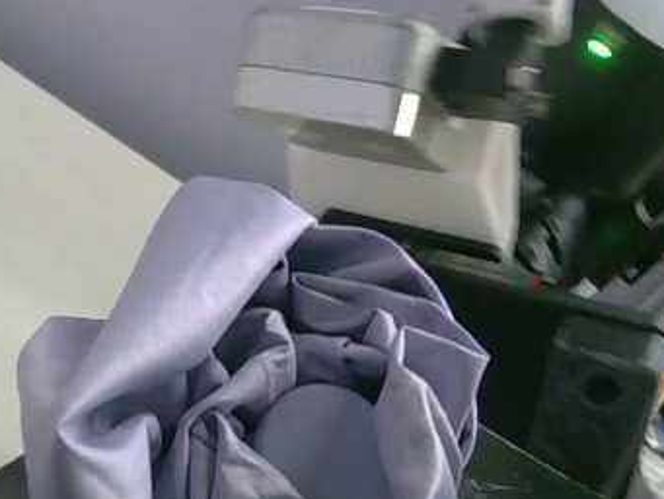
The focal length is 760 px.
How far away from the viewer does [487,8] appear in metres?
0.148

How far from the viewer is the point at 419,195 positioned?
0.586ft

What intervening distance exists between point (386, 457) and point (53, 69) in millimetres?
747

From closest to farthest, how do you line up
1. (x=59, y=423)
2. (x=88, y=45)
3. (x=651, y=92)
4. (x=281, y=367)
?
1. (x=59, y=423)
2. (x=281, y=367)
3. (x=651, y=92)
4. (x=88, y=45)

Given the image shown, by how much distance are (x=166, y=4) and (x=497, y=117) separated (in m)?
0.620

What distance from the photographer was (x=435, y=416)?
0.086 m

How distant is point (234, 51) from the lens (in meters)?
0.726

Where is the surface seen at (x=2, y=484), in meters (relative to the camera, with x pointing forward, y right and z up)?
(0.081, -0.037, -0.026)

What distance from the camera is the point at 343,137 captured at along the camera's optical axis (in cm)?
15.7

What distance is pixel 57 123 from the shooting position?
64.8 centimetres

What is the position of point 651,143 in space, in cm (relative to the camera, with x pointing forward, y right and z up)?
(22.2, 9.2, 3.1)

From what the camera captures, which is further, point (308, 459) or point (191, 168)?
point (191, 168)

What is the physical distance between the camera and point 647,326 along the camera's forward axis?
0.503ft

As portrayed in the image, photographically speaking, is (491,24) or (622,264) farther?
(622,264)

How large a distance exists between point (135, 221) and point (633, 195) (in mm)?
452

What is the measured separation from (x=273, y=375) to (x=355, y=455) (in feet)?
0.045

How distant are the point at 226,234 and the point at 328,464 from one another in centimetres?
3.1

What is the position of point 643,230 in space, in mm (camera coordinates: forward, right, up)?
(246, 100, 6)

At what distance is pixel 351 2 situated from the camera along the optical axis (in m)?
0.699

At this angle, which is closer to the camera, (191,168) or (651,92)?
(651,92)

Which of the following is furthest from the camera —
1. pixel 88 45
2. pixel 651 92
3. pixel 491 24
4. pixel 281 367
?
pixel 88 45

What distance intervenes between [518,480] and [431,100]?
85 mm

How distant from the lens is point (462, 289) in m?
0.172
